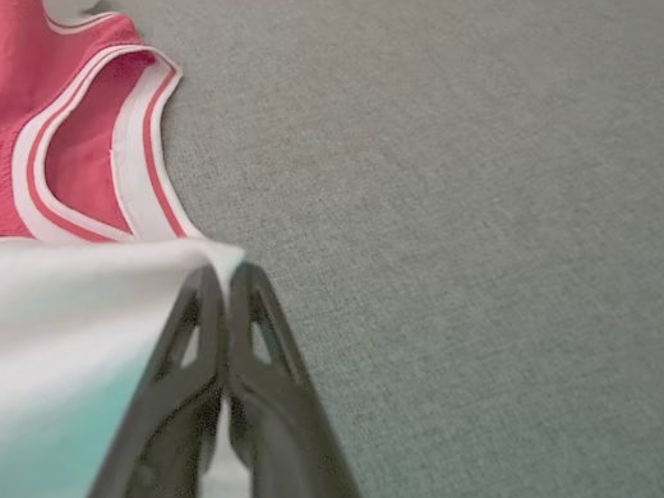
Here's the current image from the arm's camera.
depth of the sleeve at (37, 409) 0.114 metres
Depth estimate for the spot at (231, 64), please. 0.321 metres
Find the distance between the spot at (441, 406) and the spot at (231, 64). 0.206 metres
